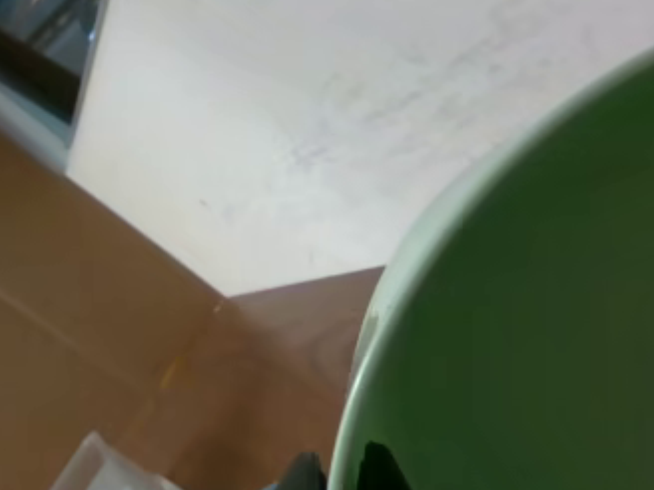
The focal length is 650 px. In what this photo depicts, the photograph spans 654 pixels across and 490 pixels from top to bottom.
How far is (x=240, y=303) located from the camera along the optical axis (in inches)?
41.34

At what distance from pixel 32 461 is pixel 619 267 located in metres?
1.08

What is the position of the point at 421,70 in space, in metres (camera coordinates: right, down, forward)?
(0.058, -0.106, 0.397)

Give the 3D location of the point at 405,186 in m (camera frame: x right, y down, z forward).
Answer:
(0.063, -0.046, 0.517)

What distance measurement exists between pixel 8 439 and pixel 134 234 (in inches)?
14.94

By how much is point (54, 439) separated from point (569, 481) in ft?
3.43

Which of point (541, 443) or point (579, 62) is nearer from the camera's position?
point (541, 443)

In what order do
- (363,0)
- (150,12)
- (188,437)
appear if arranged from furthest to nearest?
(188,437) → (150,12) → (363,0)

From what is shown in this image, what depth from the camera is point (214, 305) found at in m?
1.15

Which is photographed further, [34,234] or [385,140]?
[34,234]

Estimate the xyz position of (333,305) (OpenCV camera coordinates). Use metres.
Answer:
(0.008, 0.066, 0.700)

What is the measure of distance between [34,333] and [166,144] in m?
0.48

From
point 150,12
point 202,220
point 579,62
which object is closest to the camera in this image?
point 579,62

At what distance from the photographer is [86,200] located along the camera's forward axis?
3.541 feet

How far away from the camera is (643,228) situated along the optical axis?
0.412ft

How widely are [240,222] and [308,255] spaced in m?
0.10

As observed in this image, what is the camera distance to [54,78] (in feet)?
3.53

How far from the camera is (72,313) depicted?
3.461 ft

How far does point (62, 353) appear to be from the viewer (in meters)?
1.04

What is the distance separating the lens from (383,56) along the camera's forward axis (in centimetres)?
40.7

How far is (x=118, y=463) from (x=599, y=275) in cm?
54.1

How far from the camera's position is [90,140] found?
0.86 meters
